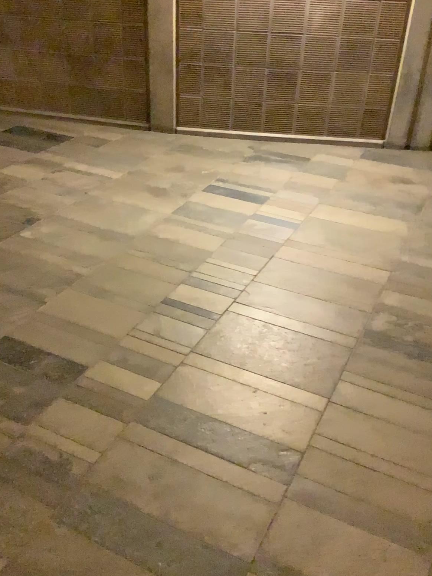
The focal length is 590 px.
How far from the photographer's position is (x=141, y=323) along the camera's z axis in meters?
2.65

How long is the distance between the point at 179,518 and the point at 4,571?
20.1 inches

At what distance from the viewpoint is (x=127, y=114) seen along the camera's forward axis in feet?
16.2

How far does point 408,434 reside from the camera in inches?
83.9

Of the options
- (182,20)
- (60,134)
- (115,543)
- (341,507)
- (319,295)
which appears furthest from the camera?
(60,134)

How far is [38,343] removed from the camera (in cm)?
250

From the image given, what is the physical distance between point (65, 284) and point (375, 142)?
117 inches

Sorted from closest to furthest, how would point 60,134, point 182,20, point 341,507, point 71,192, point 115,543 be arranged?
point 115,543, point 341,507, point 71,192, point 182,20, point 60,134

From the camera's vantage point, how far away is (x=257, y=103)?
4728mm

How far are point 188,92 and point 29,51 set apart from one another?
137cm

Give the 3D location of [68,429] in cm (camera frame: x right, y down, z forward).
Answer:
(-52, 50, 209)

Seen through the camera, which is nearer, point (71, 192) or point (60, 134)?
point (71, 192)

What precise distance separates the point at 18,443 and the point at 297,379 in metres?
1.07

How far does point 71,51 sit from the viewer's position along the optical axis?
4.74 m

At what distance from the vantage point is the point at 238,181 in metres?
4.08

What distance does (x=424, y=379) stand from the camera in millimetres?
2402

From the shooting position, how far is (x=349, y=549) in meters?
1.74

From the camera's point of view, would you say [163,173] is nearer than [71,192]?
No

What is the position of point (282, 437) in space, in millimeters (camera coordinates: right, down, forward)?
(236, 527, 2102)

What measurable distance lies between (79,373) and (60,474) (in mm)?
503

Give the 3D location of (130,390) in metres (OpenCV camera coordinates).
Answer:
(-0.33, 0.39, 2.28)

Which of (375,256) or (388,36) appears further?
(388,36)

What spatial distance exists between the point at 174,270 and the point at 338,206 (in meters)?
1.32
